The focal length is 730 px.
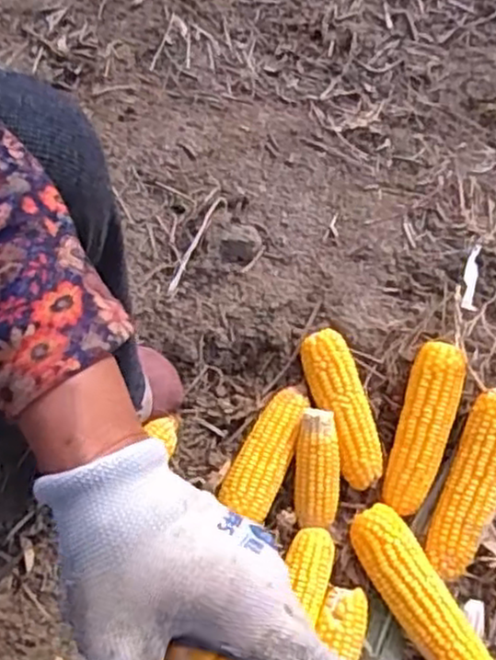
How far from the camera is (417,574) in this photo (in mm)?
692

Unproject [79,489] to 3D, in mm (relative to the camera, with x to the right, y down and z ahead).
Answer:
(-65, 62, 281)

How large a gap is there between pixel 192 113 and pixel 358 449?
0.471 m

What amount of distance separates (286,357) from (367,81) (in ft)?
1.388

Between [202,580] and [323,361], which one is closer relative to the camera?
[202,580]

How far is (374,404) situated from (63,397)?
547 millimetres

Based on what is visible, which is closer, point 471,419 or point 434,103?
point 471,419

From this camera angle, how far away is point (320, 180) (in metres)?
0.883

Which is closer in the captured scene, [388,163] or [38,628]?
[38,628]

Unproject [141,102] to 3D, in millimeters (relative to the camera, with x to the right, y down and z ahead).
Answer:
(-138, -295, 926)

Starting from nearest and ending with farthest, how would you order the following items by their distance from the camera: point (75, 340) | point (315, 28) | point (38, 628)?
point (75, 340)
point (38, 628)
point (315, 28)

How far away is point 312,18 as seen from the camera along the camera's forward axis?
3.269ft

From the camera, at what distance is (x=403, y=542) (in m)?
0.704

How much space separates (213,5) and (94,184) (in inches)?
26.75

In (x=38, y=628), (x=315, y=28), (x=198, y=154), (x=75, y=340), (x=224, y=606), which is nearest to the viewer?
(x=224, y=606)

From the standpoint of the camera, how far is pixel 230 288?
0.809m

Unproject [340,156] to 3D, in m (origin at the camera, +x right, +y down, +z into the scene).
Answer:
(0.116, -0.217, 0.906)

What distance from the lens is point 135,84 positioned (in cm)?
93.6

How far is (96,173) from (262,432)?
39.7cm

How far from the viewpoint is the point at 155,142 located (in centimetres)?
88.9

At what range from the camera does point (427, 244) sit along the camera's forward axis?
0.860 metres

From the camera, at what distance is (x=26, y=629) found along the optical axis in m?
0.683

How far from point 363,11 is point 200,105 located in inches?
11.51
